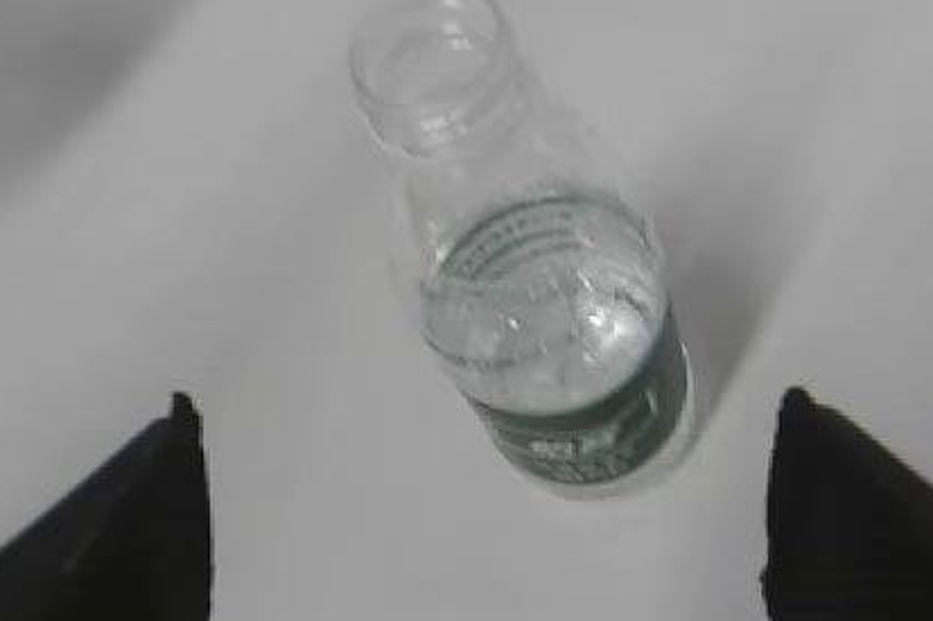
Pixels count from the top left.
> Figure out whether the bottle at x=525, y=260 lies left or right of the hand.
right
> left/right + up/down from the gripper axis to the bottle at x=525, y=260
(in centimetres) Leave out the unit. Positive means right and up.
[1.1, -3.2]
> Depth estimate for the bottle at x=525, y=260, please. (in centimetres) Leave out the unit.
24.6
